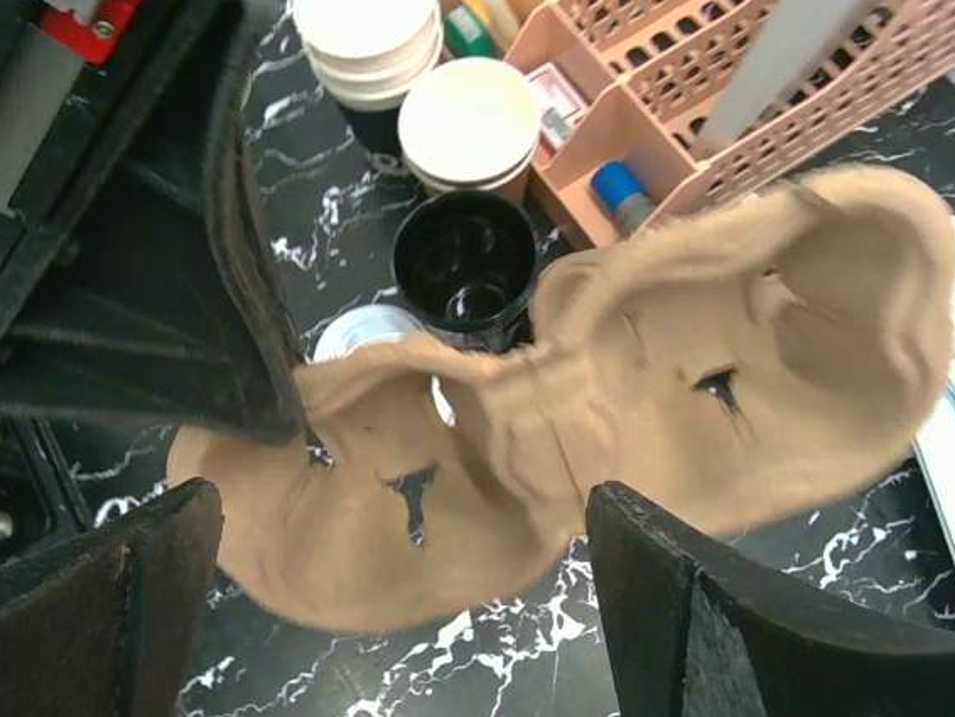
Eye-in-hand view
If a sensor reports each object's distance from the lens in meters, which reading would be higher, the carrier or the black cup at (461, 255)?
the black cup

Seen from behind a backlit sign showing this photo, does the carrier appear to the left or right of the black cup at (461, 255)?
left

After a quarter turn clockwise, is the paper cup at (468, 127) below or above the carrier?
above

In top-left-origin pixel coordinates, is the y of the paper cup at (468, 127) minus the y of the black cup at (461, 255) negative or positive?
negative

